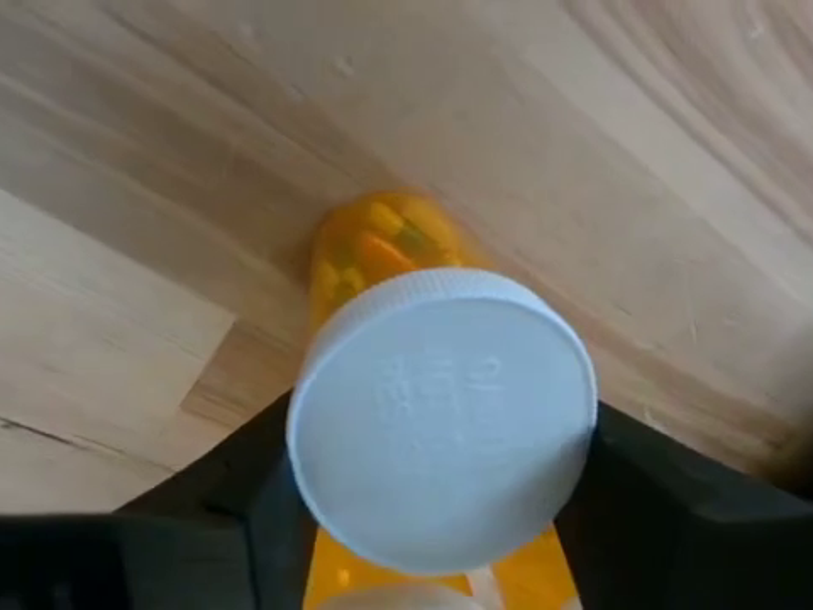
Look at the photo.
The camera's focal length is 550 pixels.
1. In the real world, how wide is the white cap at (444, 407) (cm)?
It's about 4.4cm across.
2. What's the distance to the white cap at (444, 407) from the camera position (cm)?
7.7cm from the camera.
